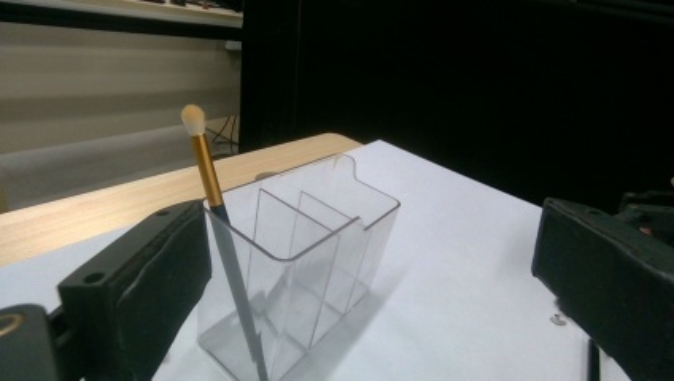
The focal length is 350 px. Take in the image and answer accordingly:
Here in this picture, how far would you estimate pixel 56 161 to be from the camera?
4.691ft

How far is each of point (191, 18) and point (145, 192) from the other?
1.234 meters

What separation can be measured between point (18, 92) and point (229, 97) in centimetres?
84.8

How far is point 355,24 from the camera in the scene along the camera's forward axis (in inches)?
49.68

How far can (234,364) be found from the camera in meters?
0.195

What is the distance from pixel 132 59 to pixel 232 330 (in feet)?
4.739

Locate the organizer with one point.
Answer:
(318, 245)

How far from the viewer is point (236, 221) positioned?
198 mm

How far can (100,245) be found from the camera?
0.863 feet

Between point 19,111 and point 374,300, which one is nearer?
point 374,300

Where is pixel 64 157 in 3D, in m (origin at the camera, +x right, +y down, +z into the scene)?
(-1.167, -0.140, 1.461)

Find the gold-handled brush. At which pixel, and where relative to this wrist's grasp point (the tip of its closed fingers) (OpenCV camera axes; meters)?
[209, 170], offset (-0.071, -0.017, 0.051)

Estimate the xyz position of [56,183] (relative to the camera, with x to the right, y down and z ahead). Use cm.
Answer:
(-112.8, -3.0, 137.2)

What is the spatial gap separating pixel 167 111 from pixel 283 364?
1.560m

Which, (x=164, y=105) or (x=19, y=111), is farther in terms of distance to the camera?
(x=164, y=105)

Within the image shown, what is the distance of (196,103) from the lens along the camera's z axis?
1615 mm

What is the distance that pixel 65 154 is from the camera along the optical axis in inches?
58.04

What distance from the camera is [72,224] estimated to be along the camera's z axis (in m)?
0.308

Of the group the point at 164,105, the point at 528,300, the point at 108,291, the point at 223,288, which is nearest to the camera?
the point at 108,291
